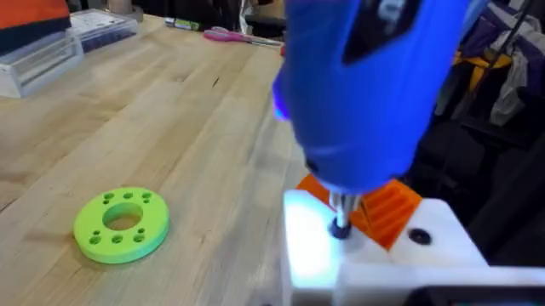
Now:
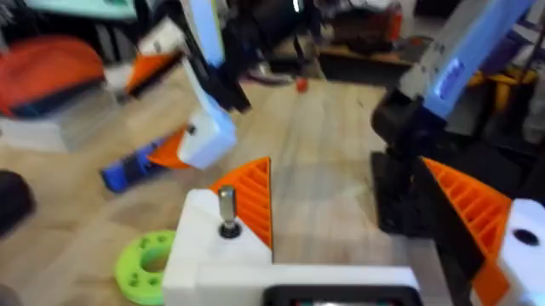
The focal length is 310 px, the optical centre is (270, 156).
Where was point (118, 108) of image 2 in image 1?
[82, 54]
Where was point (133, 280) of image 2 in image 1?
[94, 237]
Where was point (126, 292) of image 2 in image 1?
[85, 250]
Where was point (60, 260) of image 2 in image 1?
[9, 213]
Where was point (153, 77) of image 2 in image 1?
moved
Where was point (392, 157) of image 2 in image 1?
moved
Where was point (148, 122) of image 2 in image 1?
[116, 73]
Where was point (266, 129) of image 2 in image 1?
[245, 90]
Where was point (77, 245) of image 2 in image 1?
[30, 198]
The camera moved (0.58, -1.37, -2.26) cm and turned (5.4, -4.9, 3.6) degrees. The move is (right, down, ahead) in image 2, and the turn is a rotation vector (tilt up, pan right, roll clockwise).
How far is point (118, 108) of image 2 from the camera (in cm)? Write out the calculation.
In image 1: (82, 54)
Lens distortion: small
Without the rotation = (82, 54) rotated by (-5.4, 4.9, -3.6) degrees = (116, 100)
Parallax in y = 100 - 108 = -8 px, too small to triangulate
Depth: about 69.6 cm
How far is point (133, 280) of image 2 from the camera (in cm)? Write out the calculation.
In image 1: (94, 237)
Lens distortion: small
Without the rotation = (94, 237) rotated by (-5.4, 4.9, -3.6) degrees = (129, 275)
Parallax in y = 275 - 280 = -5 px, too small to triangulate
Depth: about 32.4 cm
